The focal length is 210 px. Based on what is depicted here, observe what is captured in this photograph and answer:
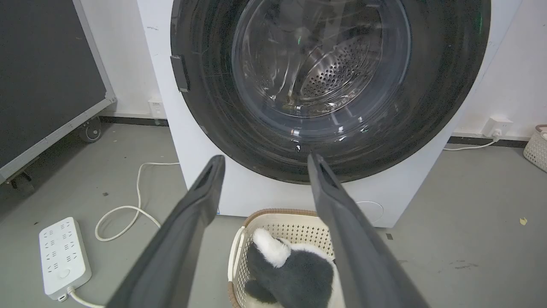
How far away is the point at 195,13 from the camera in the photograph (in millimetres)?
313

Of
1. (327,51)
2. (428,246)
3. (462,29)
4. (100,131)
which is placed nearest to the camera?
(462,29)

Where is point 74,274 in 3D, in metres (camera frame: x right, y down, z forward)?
(-0.495, 0.314, 0.495)

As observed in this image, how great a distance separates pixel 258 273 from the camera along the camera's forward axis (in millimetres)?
469

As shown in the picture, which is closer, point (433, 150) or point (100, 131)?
point (433, 150)

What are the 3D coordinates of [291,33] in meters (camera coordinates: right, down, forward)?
(0.035, -0.208, 0.371)

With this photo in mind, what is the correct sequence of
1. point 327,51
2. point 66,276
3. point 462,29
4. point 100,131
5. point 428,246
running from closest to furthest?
point 462,29, point 327,51, point 66,276, point 428,246, point 100,131

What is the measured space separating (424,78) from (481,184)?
0.81 metres

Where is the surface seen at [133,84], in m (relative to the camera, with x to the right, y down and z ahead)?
(-0.677, -0.321, 1.011)

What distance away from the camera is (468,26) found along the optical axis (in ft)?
0.90

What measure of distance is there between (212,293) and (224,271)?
55 millimetres

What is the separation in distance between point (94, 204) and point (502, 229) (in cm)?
138.4

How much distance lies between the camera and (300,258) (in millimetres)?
448

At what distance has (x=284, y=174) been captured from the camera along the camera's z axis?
0.46 metres

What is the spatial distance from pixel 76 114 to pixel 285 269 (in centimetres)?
104.3

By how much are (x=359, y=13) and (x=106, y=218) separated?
88.2 centimetres

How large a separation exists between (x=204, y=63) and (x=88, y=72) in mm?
898

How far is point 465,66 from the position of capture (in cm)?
30.2

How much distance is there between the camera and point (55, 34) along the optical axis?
721mm

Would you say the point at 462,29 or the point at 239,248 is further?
the point at 239,248

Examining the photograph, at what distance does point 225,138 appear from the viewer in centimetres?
43.0

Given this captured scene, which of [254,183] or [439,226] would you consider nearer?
[254,183]

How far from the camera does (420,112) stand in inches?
14.03
